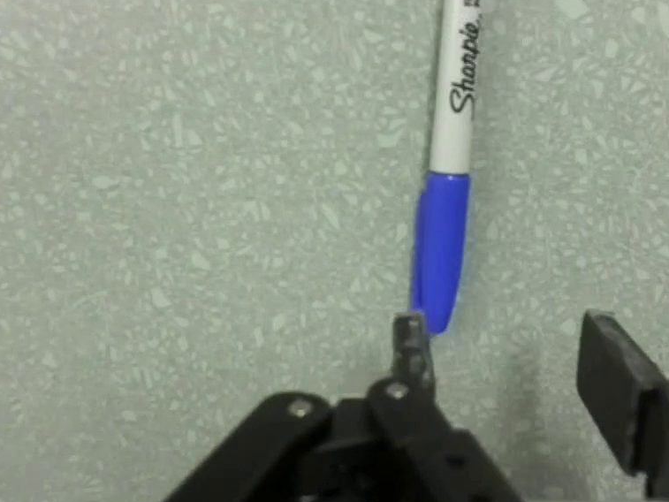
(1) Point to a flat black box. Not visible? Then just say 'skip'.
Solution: skip
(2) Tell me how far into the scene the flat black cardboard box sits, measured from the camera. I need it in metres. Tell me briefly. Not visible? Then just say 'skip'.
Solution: skip
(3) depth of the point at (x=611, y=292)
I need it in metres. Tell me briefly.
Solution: The point at (x=611, y=292) lies at roughly 0.200 meters from the camera.
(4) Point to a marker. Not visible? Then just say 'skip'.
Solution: (x=451, y=131)
